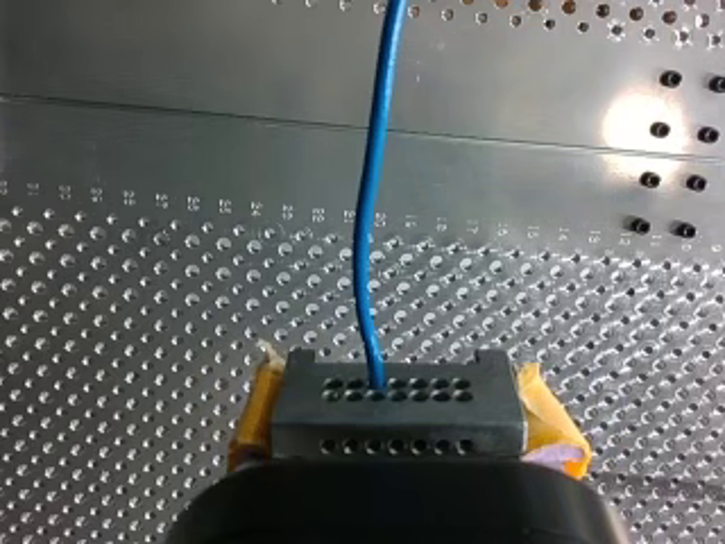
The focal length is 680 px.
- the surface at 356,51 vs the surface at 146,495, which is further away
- The surface at 146,495
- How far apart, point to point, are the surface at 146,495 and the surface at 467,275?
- Approximately 28.4 cm
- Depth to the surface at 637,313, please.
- Approximately 45.3 cm
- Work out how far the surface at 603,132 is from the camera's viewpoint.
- Approximately 42.1 cm
